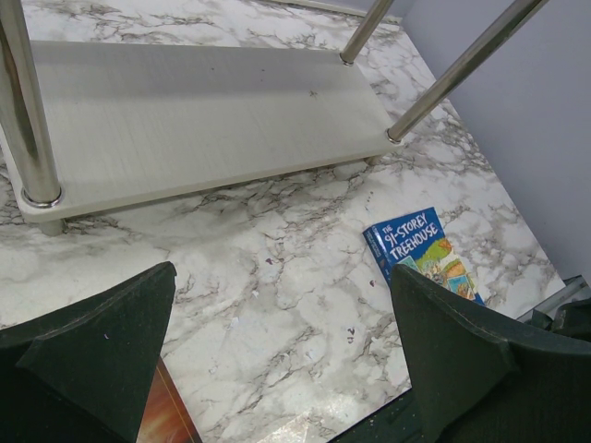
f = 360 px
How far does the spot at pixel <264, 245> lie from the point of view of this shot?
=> 45.7cm
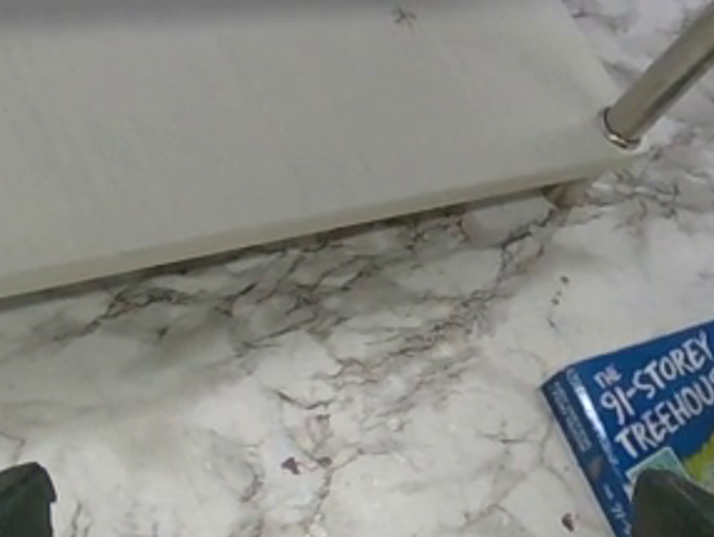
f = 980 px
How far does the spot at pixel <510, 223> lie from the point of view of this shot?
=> 59.5cm
